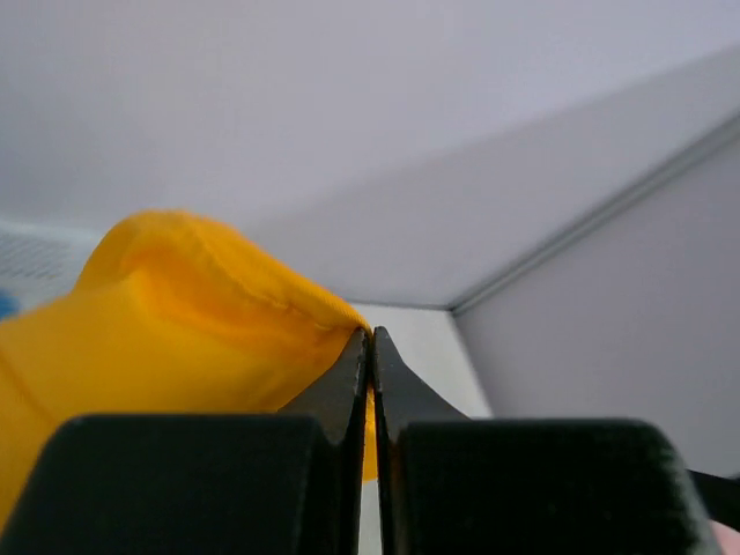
- camera to pixel [472, 193] distance pls
(in m)
- 0.696m
- Work out which of pixel [454, 402] and pixel [217, 365] is closer to the camera.
- pixel [217, 365]
- What depth does the camera see pixel [641, 245] at? (in m)
- 0.852m
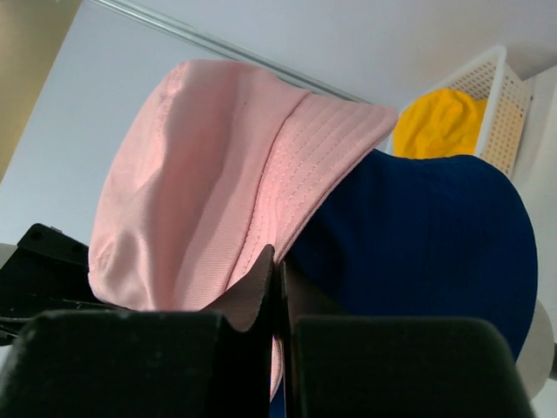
- camera to pixel [371, 37] distance pls
(in m)
- 0.661m
- Work out which of pixel [161, 205] and pixel [469, 119] is closer to the camera.
- pixel [161, 205]
- What depth does the camera see pixel [449, 50] at? (in m)
- 0.623m
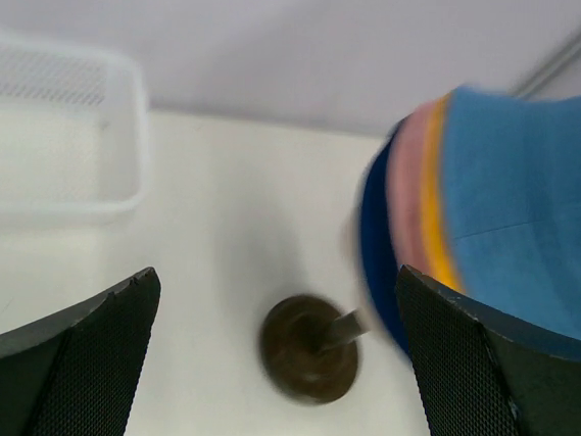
- camera to pixel [424, 200] distance pls
(in m)
- 0.256m
- Work out which of pixel [307, 329] and pixel [416, 208] is closer to the camera.
- pixel [416, 208]
- What depth does the camera see pixel [476, 180] at? (in m)
- 0.241m
